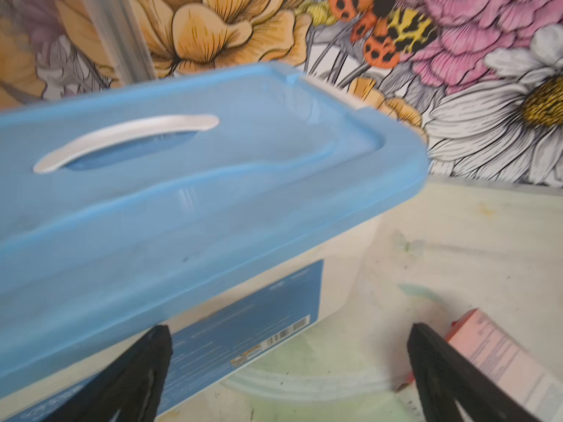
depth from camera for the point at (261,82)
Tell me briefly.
I'd say 0.244 m.
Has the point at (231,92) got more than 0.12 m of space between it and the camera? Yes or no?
yes
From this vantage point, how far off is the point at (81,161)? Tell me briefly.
I'd say 0.172 m.
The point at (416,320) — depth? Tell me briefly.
Depth: 0.267 m.
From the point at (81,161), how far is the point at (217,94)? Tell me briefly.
Roughly 0.117 m.
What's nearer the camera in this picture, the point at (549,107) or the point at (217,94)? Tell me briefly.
Pretty sure it's the point at (217,94).
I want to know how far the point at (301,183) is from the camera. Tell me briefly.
Around 0.144 m.
